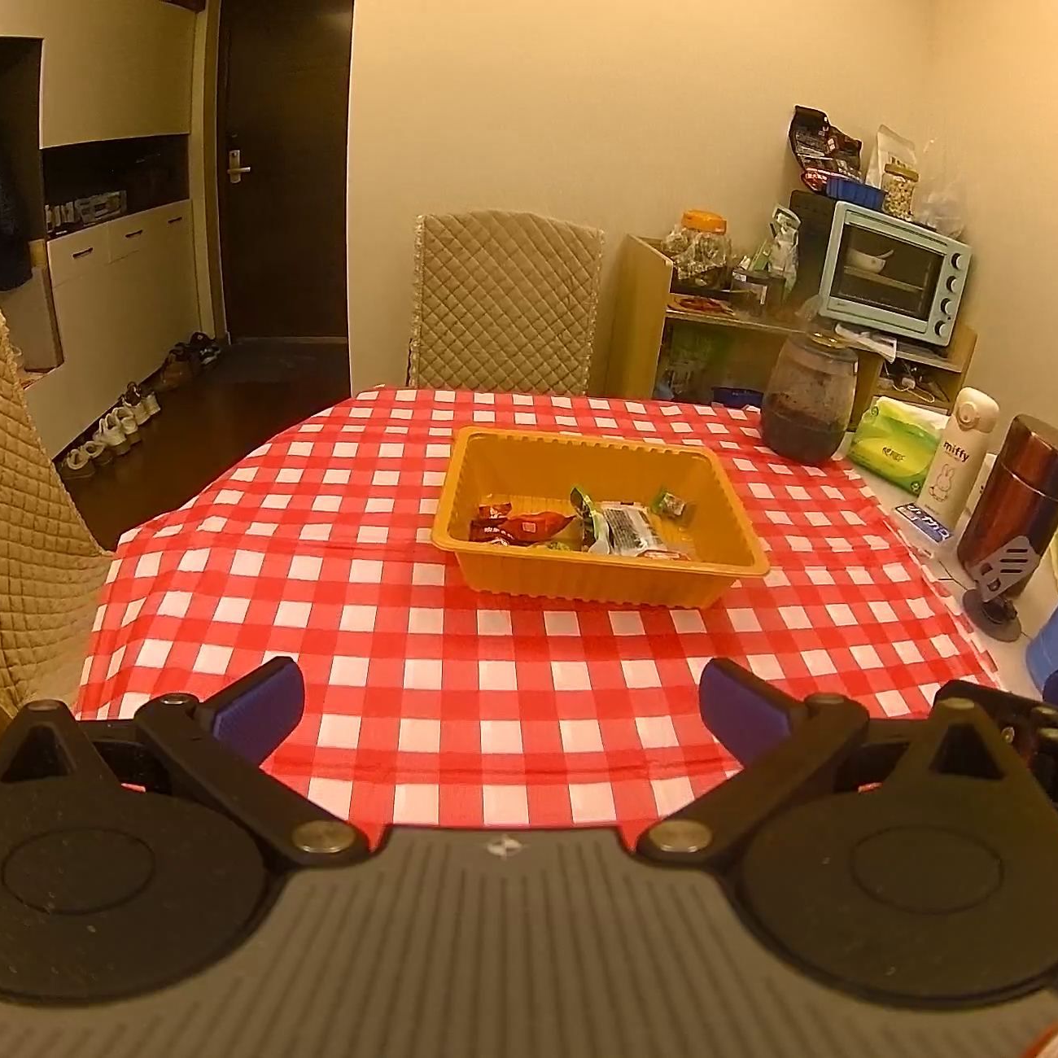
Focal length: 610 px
How far do you reckon the white bottle at (964, 442) is from the orange plastic tray at (534, 472)?
21.4 inches

Quick check: width of the orange plastic tray at (534, 472)?
10.8 inches

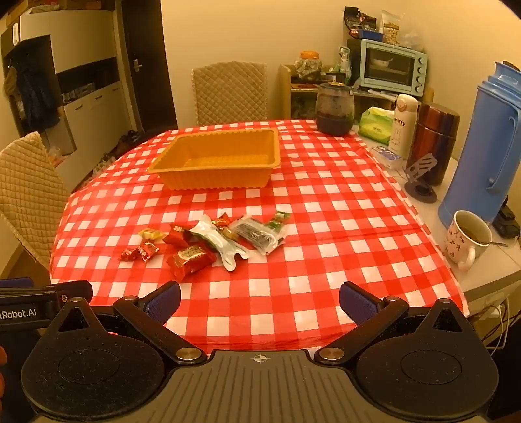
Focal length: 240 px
How far do you reckon the white mug at (467, 229) is from the red checked cloth at (353, 228)?
9.0 inches

Quick check: width of the red wrapper at (189, 260)?
1.5 inches

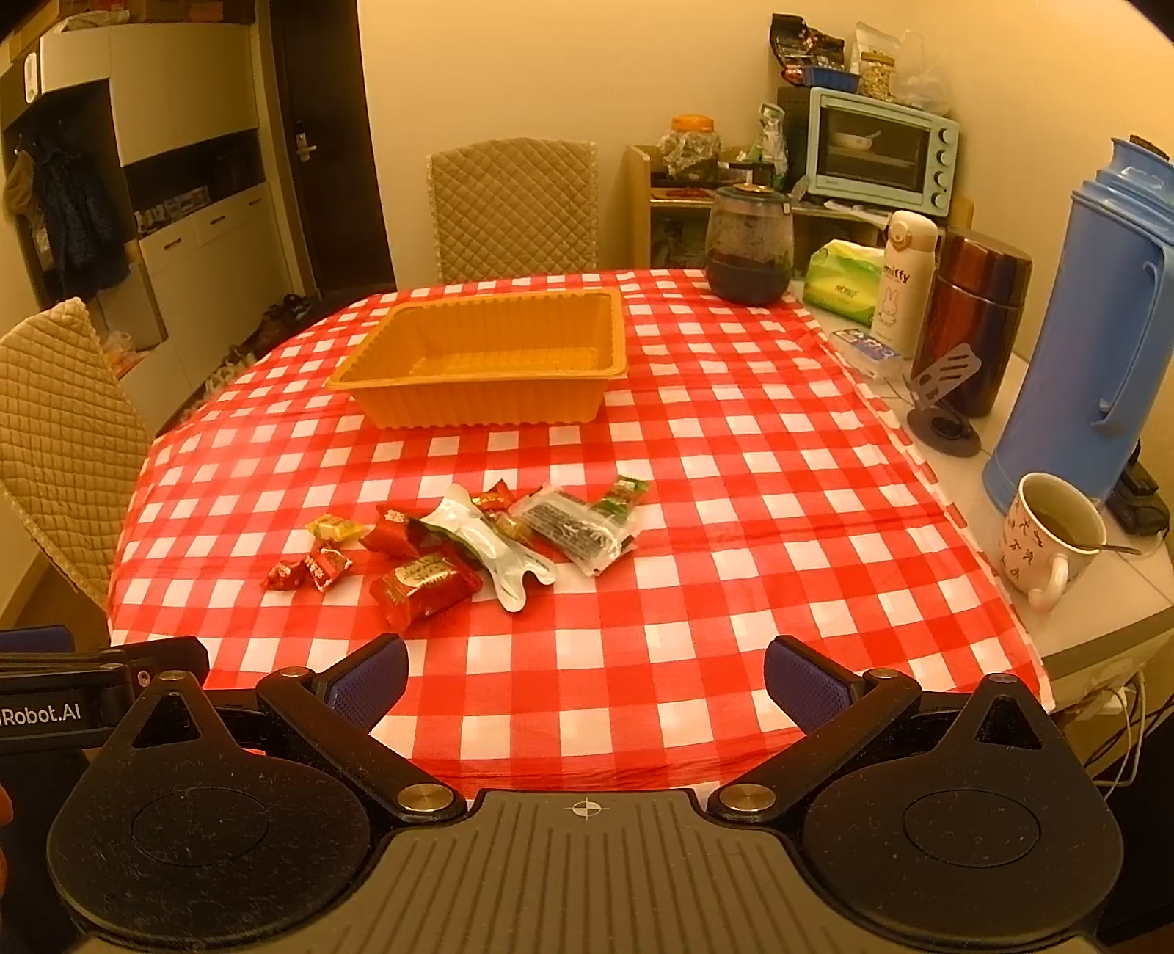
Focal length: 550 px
How far do you reckon the white mug at (1049, 544) is from the red wrapper at (434, 581)?
16.7 inches

